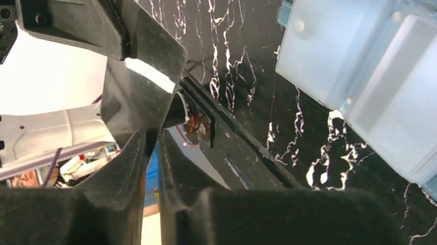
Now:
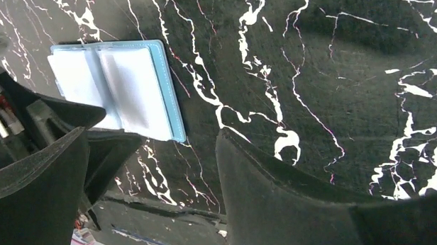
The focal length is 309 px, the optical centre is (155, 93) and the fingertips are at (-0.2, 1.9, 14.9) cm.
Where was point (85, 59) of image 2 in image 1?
[370, 4]
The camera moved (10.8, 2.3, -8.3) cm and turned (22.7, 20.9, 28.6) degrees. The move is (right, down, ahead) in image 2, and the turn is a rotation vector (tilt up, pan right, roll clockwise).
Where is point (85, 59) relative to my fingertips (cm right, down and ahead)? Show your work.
Match in image 1: (370, 4)
Lens distortion: small
Corrected for the turn = (370, 4) rotated by (-22.7, -20.9, -28.6) degrees = (200, 80)
Shift in x = 200 - 85 = 115 px
Pixels from centre = 200 - 155 = 45 px
Depth = (focal length * move right - pixels from centre * move ahead) / shift = (309 * 10.8 - 45 * (-8.3)) / 115 = (3337.2 - (-373.5)) / 115 = 3710.7 / 115 = 32.3 cm
Right of the camera = (x - centre x) * depth / focal length = (85 - 155) * 32.3 / 309 = -7.3 cm
Down from the camera = (y - centre y) * depth / focal length = (59 - 93) * 32.3 / 309 = -3.6 cm
Offset = (right, down, depth) - fingertips = (-7.3, -3.6, 32.3) - (-0.2, 1.9, 14.9) = (-7.1, -5.5, 17.4) cm
Between the fingers? no
